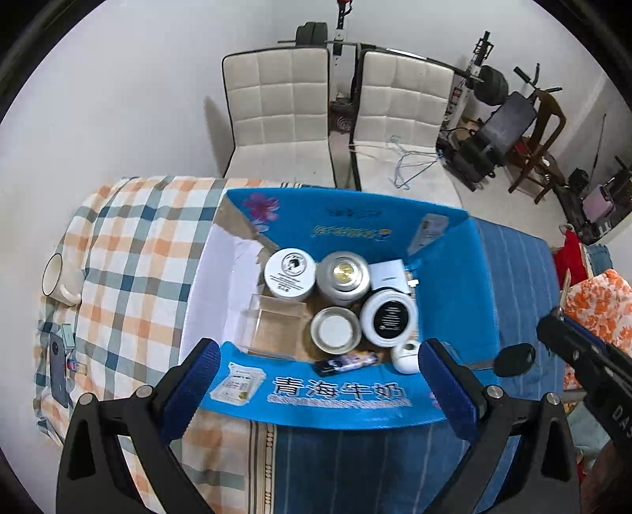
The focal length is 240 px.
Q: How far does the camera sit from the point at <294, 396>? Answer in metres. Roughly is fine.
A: 0.23 m
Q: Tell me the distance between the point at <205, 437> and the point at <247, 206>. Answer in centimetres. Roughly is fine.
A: 33 cm
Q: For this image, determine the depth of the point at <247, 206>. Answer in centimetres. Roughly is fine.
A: 30 cm
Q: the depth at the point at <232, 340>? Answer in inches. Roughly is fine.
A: 12 in
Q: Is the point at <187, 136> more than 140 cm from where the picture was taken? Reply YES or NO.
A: NO
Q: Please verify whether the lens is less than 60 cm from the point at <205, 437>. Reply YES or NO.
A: YES
